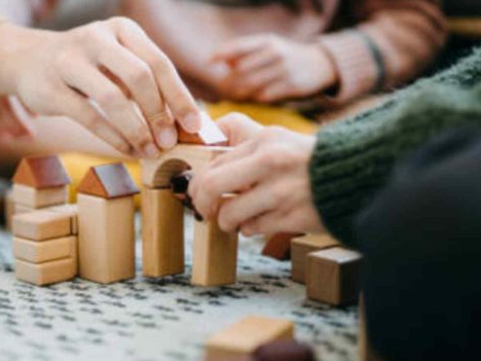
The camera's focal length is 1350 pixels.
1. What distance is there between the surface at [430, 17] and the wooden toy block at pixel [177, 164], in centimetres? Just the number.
51.9
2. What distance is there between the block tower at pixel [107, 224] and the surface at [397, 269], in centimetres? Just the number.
26.2
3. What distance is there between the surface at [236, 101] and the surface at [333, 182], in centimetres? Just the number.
51.6
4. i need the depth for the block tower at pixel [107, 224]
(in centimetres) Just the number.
88.7
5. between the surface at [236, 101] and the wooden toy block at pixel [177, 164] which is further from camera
surface at [236, 101]
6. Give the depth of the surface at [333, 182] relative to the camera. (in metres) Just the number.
0.740
